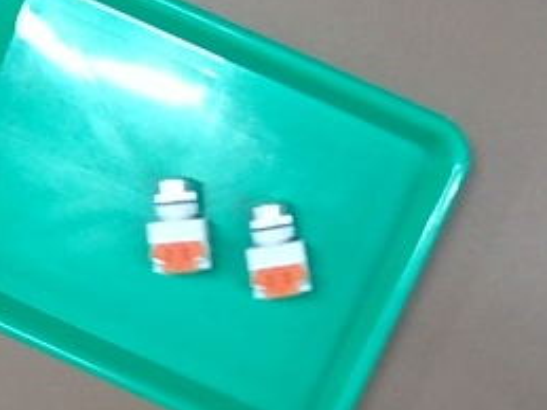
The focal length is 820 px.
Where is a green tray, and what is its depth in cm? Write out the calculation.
Pixel: (98, 89)
Opposite edges: (94, 374), (246, 32)
Size in pixels = sqrt((246 - 94)**2 + (374 - 32)**2) = 374 px
Real size ~ 25.0 cm
Distance from the camera = focal length * real size / size in pixels = 820 * 25.0 / 374 = 54.8 cm
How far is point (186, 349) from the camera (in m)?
0.585
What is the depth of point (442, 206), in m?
0.531
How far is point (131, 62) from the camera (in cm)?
55.7
